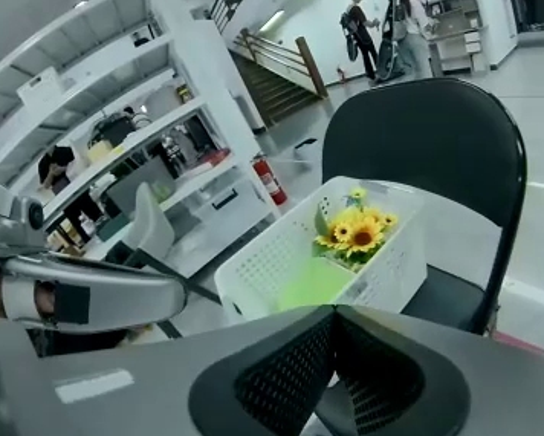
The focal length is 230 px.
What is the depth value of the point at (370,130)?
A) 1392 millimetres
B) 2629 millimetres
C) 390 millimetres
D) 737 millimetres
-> C
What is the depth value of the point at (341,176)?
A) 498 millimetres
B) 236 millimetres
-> A
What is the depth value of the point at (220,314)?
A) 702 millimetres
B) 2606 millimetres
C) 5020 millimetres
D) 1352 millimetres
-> D
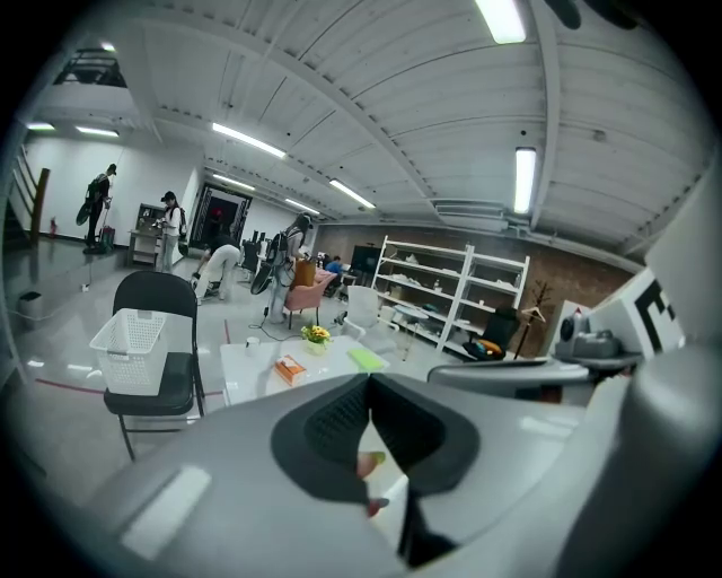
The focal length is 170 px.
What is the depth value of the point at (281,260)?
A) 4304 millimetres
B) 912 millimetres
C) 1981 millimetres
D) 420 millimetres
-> C
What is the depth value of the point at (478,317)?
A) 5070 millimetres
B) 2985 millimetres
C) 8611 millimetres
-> B
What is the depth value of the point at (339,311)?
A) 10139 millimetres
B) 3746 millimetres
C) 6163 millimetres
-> B
